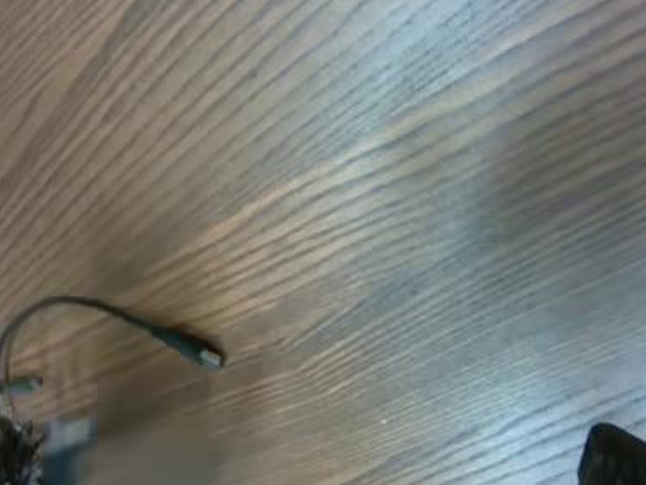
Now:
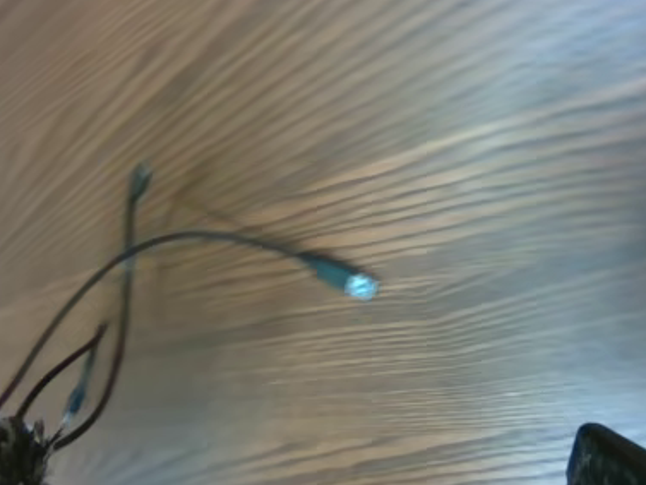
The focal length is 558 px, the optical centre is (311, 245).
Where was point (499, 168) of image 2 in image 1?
[317, 216]
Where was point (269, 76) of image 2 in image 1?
[90, 168]
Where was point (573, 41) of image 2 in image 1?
[348, 94]
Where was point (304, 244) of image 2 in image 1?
[160, 323]
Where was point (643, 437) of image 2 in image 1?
[502, 432]
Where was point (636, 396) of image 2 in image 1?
[485, 396]
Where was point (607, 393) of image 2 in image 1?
[461, 399]
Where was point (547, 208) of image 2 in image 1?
[366, 243]
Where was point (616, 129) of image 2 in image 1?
[402, 163]
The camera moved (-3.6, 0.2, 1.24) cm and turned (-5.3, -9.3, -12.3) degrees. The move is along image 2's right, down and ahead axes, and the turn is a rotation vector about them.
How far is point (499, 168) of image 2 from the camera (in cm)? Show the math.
Same point in image 1: (317, 216)
Lens distortion: small
With the camera's turn undone = (317, 216) rotated by (5.3, 9.3, 12.3) degrees = (420, 175)
Disparity in x = 420 - 499 = -79 px
Pixels from centre = 420 - 311 = 109 px
Depth = (focal length * move right - pixels from centre * move ahead) / disparity = (558 * (-3.6) - 109 * 1.24) / (-79) = (-2008.8 - 135.16) / (-79) = -2143.96 / (-79) = 27.1 cm
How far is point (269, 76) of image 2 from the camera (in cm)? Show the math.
Same point in image 1: (90, 168)
Lens distortion: small
With the camera's turn undone = (90, 168) rotated by (5.3, 9.3, 12.3) degrees = (211, 85)
Disparity in x = 211 - 269 = -58 px
Pixels from centre = 211 - 311 = -100 px
Depth = (focal length * move right - pixels from centre * move ahead) / disparity = (558 * (-3.6) - (-100) * 1.24) / (-58) = (-2008.8 - (-124)) / (-58) = -1884.8 / (-58) = 32.5 cm
